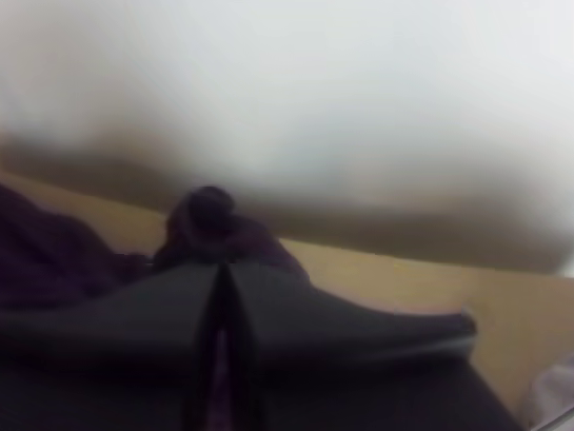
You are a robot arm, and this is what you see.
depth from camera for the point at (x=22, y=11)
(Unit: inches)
12.8
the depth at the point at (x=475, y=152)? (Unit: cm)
35.8
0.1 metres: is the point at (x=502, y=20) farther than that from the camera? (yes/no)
Yes.
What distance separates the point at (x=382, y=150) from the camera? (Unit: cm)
39.0
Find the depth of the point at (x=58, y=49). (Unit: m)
0.369
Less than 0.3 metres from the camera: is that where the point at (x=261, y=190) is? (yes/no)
No.
